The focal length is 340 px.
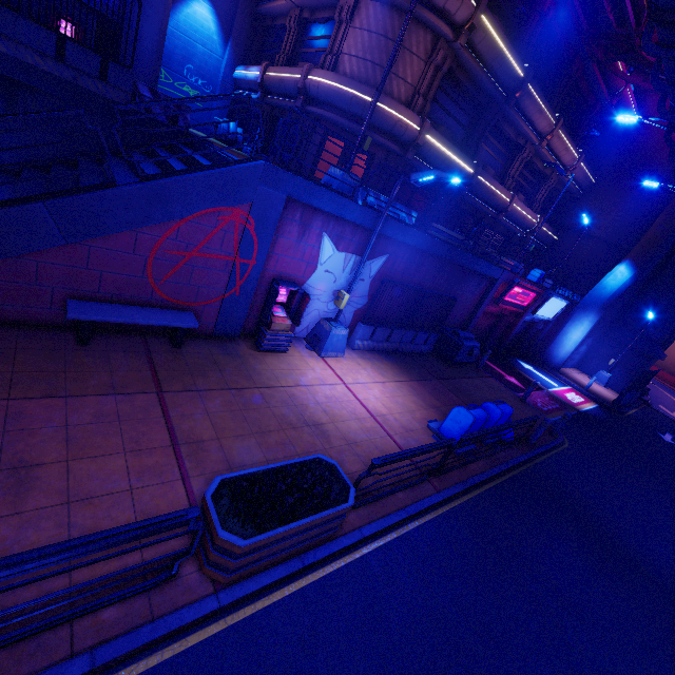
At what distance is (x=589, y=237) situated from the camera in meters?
27.1

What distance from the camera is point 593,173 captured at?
26.2m

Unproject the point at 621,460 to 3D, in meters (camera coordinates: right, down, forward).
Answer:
(12.13, 5.24, 14.40)

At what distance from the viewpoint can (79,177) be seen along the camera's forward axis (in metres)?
9.35

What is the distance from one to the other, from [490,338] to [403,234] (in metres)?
13.0

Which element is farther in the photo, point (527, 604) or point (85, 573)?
point (527, 604)

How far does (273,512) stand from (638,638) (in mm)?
7762

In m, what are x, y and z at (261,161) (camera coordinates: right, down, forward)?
(-1.72, -3.95, 7.58)

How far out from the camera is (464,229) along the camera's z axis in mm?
23188

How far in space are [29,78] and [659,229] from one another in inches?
1280

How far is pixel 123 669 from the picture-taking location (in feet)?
11.3

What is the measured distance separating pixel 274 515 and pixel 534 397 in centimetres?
1667

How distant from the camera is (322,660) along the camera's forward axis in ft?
13.7

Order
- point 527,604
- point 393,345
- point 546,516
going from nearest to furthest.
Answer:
point 527,604 < point 546,516 < point 393,345

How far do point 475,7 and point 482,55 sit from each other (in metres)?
2.09

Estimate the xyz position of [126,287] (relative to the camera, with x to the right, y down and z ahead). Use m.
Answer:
(-4.67, -1.11, 7.46)

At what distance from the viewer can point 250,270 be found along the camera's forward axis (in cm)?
884

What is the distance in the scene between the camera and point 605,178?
26.5m

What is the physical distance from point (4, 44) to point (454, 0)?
1509 cm

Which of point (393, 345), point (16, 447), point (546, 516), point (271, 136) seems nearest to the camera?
point (16, 447)

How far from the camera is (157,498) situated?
488 centimetres

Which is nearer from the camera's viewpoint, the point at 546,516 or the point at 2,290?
the point at 2,290

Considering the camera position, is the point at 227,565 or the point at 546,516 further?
the point at 546,516
